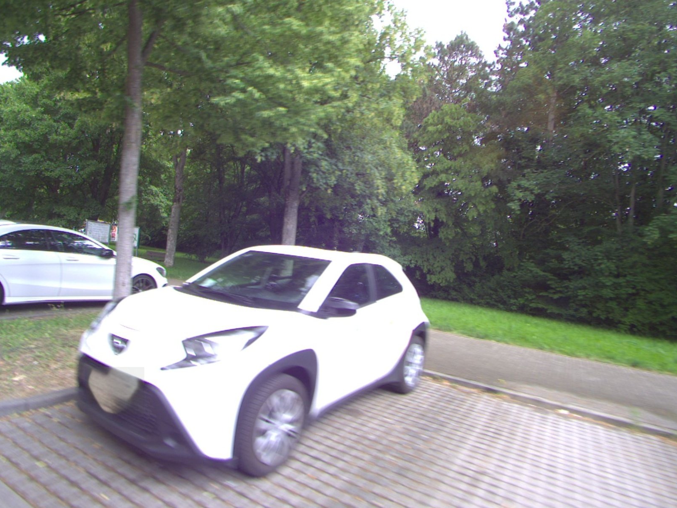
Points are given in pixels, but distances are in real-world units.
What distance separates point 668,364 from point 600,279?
38.0 ft

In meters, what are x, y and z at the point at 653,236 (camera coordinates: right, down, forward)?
(11.13, -0.59, 15.40)

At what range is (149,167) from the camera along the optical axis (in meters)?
25.6

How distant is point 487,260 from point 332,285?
81.0 ft

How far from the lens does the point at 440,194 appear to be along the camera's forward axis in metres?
28.0

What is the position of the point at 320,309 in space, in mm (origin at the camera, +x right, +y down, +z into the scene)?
(-140, 418, 3234)

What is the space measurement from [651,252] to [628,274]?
1.37 meters

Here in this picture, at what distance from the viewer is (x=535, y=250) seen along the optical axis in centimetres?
2481

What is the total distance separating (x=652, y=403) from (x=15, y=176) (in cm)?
2827

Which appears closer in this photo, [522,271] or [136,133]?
[136,133]

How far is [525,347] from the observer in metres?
8.15

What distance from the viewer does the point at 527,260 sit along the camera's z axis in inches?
1012

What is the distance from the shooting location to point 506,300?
2253 cm

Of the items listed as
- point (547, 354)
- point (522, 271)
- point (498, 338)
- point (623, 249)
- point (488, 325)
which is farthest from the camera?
point (522, 271)

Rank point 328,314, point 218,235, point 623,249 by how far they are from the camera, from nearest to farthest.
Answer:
point 328,314 → point 623,249 → point 218,235

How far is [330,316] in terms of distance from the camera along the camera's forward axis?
318 centimetres

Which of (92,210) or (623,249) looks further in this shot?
(92,210)

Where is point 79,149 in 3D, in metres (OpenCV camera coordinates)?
(-16.43, -6.39, 25.85)

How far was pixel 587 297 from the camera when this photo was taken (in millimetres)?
19472

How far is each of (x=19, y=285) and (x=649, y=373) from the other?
403 inches

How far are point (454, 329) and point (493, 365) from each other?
305 centimetres

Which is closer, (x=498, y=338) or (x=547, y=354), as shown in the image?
(x=547, y=354)

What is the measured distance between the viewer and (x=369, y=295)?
3995mm
